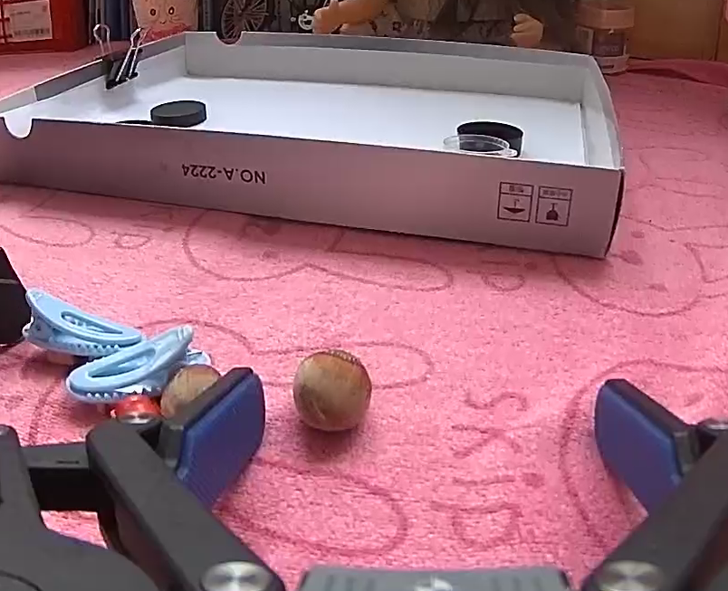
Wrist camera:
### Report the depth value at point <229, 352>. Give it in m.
Looks like 0.195 m.

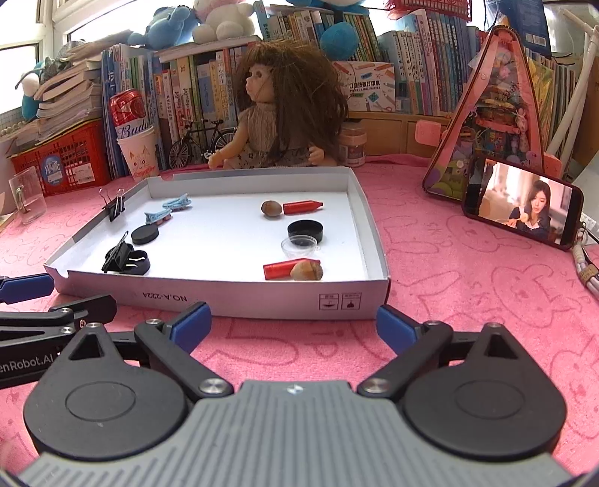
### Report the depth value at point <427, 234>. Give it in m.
Looks like 0.268 m.

